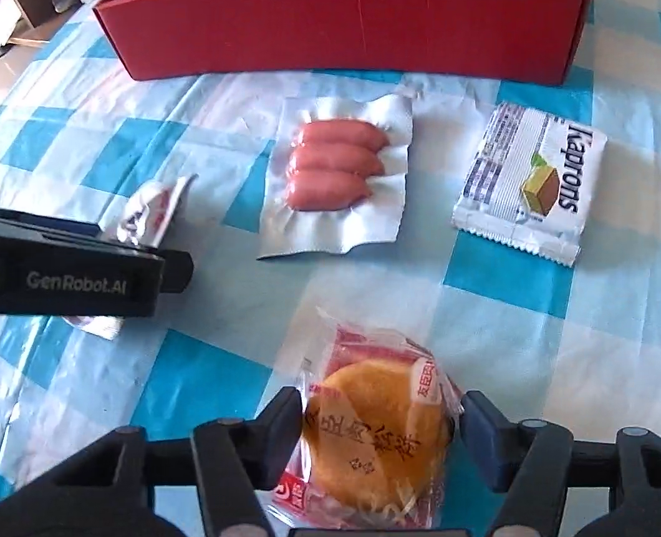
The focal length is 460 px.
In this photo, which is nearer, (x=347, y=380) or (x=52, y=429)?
(x=347, y=380)

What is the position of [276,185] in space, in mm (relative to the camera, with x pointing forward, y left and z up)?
(218, 26, 39)

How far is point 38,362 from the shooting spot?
0.666 ft

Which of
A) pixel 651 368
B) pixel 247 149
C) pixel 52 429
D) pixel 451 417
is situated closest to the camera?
pixel 451 417

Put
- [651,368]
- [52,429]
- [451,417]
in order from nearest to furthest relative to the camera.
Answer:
[451,417] < [651,368] < [52,429]

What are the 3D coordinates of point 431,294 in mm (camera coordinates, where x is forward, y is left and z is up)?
(188, -42, -11)

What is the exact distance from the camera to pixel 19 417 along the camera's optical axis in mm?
192

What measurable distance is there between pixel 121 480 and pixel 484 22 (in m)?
0.24

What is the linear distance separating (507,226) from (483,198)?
1.6 centimetres

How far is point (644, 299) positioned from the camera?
6.64 inches

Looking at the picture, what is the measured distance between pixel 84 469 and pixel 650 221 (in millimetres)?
235

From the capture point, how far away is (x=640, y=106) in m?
0.21

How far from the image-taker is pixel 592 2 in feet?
0.86

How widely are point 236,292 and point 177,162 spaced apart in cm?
9.1

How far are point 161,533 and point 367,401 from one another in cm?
8.4

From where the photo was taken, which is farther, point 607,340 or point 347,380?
point 607,340

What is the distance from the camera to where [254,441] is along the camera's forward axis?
9.7 centimetres

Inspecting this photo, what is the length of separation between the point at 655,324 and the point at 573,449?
0.12 m

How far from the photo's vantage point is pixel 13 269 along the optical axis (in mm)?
86

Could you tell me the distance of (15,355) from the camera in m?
0.21

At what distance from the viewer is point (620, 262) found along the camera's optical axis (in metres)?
0.18

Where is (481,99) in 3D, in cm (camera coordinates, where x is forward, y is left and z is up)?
(23.1, -7.9, 9.3)

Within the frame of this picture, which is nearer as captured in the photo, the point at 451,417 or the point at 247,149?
the point at 451,417
